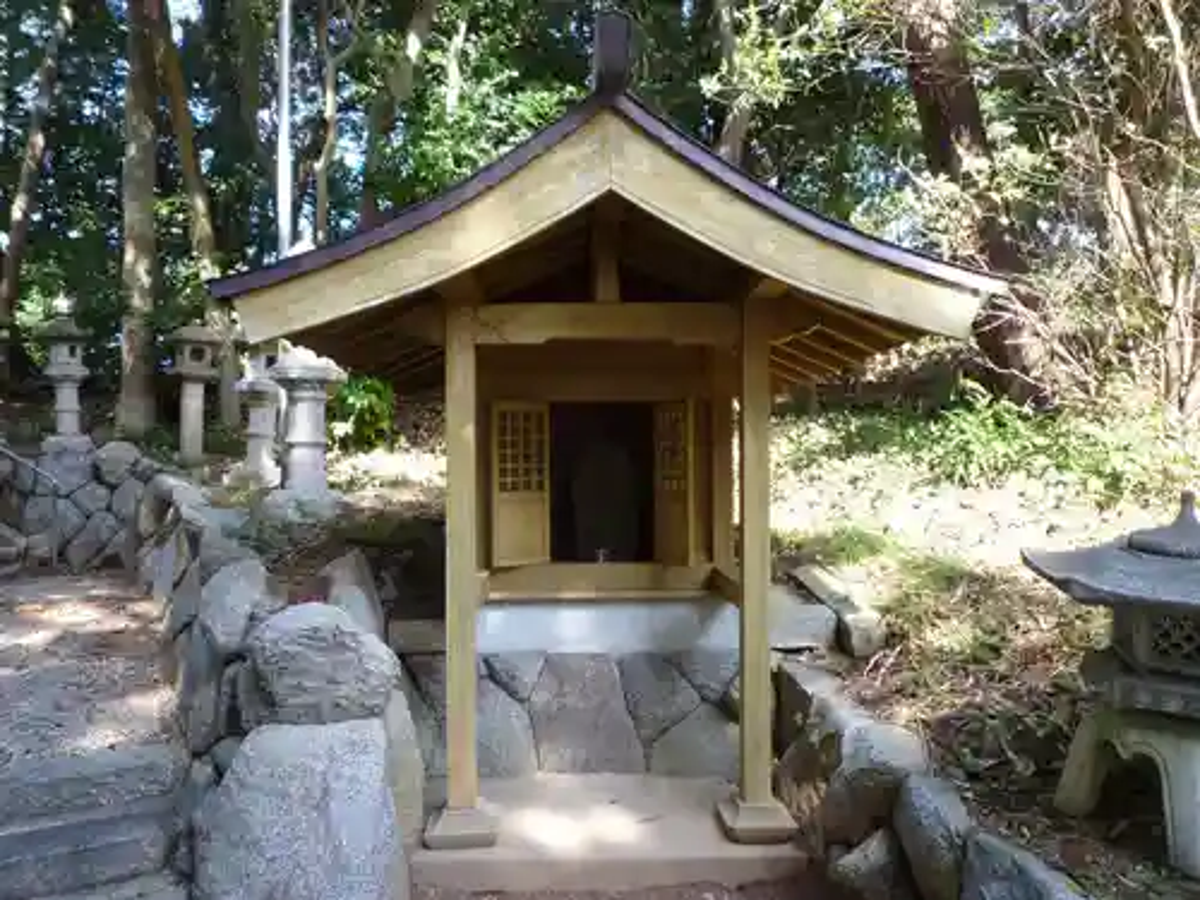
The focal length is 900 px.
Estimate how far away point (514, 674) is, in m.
4.504
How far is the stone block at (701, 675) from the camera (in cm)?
455.5
